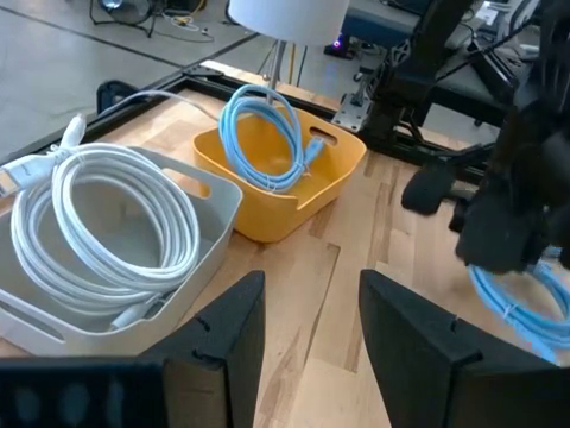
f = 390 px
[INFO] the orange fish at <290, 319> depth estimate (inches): can't see any orange fish
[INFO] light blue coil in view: yes
